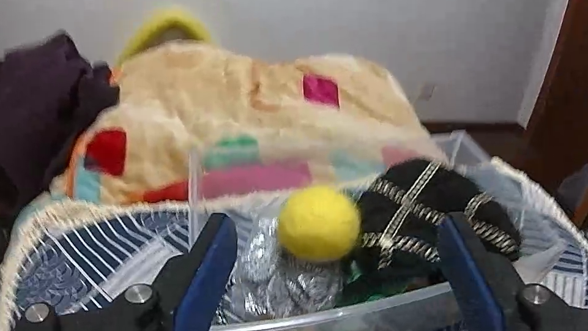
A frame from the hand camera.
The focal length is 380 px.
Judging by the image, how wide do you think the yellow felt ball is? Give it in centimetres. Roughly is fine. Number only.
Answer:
5
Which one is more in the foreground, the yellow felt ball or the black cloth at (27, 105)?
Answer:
yellow felt ball
